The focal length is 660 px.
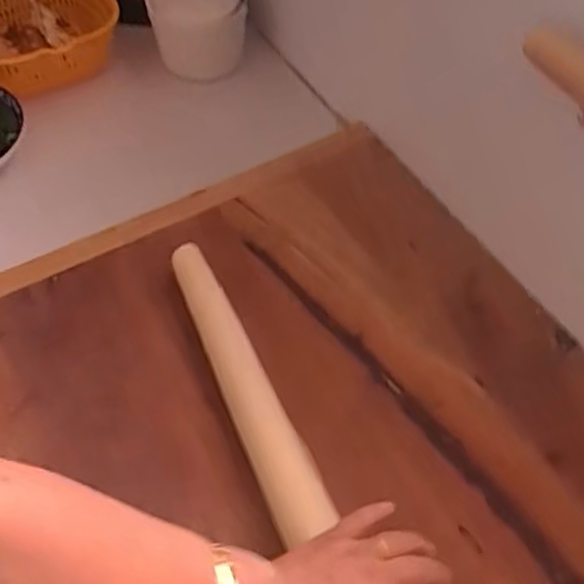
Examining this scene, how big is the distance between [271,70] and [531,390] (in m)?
0.556

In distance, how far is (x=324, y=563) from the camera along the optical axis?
42.2 cm

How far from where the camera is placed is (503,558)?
51.4 cm

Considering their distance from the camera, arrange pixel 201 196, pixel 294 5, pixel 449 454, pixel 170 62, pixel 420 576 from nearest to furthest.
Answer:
1. pixel 420 576
2. pixel 449 454
3. pixel 201 196
4. pixel 170 62
5. pixel 294 5

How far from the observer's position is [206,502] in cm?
58.5

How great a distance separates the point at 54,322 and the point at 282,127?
1.533 ft

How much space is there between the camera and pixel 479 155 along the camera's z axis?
1.354m

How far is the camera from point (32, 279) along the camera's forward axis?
67.3cm

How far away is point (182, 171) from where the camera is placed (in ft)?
3.196

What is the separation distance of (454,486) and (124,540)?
0.303 meters

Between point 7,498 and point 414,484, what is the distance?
0.347 m

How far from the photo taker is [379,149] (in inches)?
29.59

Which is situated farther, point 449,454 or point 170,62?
point 170,62

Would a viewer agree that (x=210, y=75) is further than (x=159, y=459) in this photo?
Yes

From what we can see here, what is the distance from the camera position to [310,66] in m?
1.179

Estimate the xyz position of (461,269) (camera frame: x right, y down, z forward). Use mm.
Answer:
(175, -23, 674)

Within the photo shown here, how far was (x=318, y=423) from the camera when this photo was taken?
1.954 ft

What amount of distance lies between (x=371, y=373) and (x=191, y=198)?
0.900ft

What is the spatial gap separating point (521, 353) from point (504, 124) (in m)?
0.800

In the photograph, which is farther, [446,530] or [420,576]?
[446,530]

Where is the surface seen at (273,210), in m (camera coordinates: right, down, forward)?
(-0.020, -0.087, 0.717)

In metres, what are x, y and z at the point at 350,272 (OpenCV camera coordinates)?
(0.060, -0.019, 0.666)

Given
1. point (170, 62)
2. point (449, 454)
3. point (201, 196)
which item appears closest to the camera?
point (449, 454)
